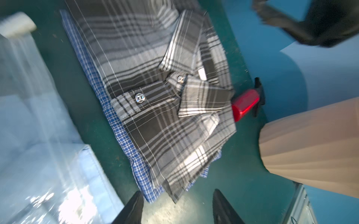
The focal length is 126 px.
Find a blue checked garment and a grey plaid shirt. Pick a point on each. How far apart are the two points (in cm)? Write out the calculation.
Blue checked garment: pixel (116, 124), depth ~ 17.4 cm
Grey plaid shirt: pixel (155, 87), depth ~ 17.6 cm
Gap in the image plane ~ 7.2 cm
Depth gap = 17.6 - 17.4 = 0.2 cm
Distance = sqrt(gap in the image plane**2 + depth gap**2) = sqrt(7.2**2 + 0.2**2) = 7.2 cm
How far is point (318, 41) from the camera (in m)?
0.14
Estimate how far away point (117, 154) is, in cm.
18.9
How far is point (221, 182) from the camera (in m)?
0.28
